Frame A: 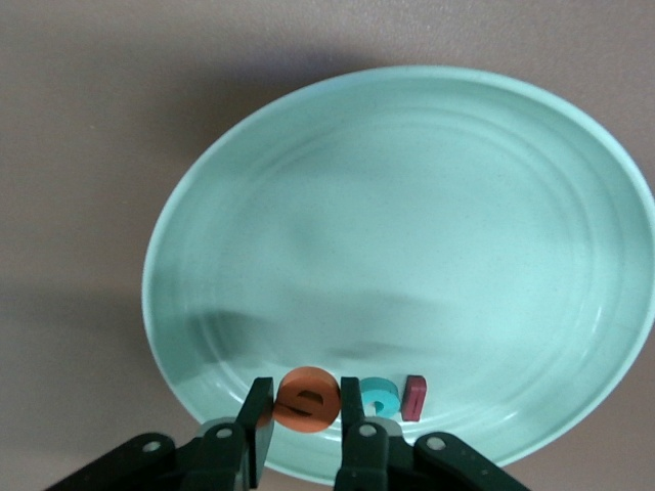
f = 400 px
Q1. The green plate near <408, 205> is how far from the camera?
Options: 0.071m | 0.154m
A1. 0.154m

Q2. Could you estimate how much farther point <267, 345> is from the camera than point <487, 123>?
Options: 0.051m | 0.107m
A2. 0.051m

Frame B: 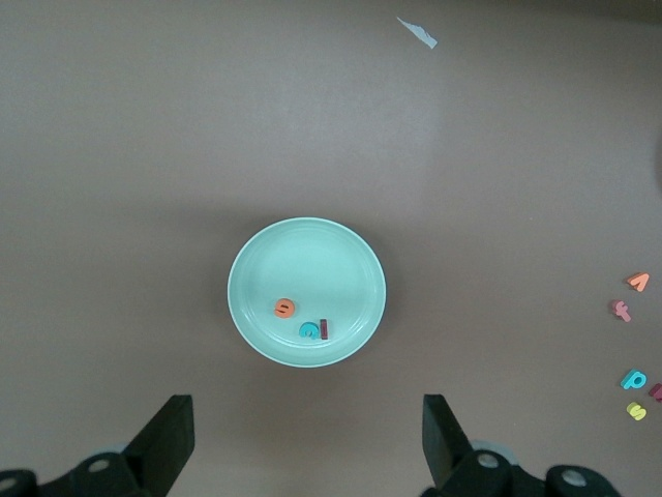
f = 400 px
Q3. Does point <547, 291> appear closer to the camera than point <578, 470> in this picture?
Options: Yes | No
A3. No

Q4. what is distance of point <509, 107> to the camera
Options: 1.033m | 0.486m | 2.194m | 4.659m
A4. 0.486m

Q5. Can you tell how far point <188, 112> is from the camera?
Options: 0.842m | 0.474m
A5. 0.474m

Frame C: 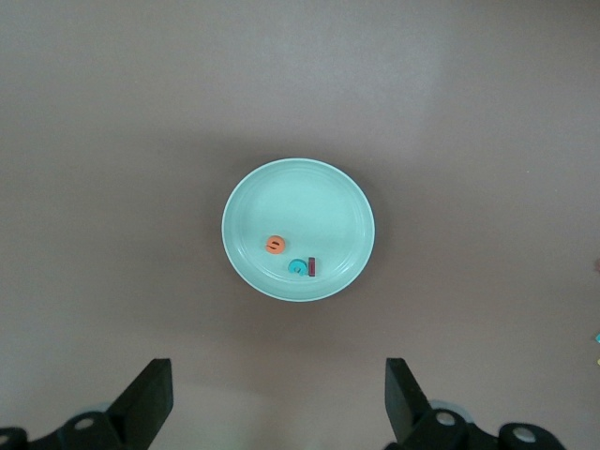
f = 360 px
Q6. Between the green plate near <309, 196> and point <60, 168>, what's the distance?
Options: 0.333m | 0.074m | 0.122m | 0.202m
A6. 0.333m

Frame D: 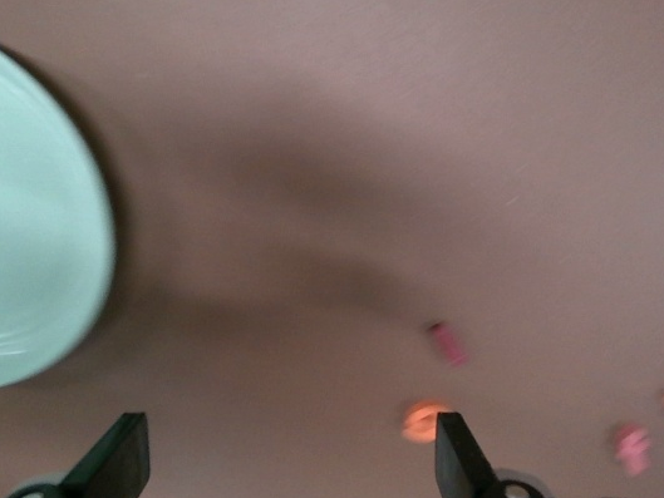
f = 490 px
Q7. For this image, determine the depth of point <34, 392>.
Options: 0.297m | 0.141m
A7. 0.297m

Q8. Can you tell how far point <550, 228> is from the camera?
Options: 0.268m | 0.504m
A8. 0.268m

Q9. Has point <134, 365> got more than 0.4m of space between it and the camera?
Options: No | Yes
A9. No

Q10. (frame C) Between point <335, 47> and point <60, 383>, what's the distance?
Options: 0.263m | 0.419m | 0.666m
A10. 0.666m

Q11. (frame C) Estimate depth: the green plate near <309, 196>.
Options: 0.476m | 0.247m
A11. 0.476m

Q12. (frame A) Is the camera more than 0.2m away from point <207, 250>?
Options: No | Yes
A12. No

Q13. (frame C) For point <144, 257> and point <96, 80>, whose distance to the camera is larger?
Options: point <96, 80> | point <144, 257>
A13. point <144, 257>

